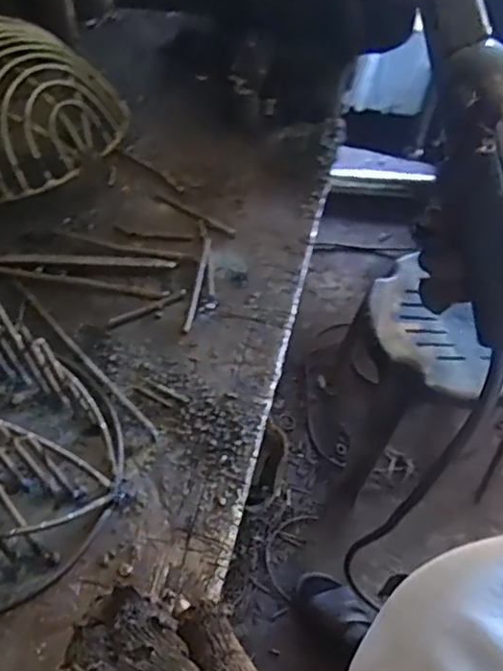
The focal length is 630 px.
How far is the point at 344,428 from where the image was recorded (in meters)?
1.45

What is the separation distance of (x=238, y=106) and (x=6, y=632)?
566 mm

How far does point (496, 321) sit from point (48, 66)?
0.46 metres

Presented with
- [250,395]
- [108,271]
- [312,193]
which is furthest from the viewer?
[312,193]

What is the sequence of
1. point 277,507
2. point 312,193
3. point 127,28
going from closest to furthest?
point 312,193 < point 127,28 < point 277,507

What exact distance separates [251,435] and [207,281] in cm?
15.9

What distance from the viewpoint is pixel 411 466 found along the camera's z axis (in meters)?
1.40

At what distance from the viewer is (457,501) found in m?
1.36

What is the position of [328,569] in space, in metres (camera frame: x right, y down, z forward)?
(0.155, 0.472, 1.269)

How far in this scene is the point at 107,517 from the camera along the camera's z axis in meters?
0.44

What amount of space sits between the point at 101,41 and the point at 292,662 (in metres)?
1.08

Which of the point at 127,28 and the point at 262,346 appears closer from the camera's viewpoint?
the point at 262,346

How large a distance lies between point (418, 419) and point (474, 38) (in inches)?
49.51

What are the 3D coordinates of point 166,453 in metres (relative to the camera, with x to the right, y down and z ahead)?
(-0.064, 0.089, 0.468)

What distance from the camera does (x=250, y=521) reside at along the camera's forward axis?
1310 millimetres

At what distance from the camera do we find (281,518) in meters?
1.33

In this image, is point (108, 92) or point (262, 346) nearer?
point (262, 346)

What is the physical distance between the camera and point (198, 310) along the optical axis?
0.55 m

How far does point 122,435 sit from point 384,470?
1022 millimetres

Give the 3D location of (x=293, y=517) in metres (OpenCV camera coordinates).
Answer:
(0.087, 0.385, 1.328)

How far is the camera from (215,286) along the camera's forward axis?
56.7 cm

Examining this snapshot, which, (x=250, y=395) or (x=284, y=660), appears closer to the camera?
(x=250, y=395)

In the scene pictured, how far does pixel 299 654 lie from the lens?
3.852 feet
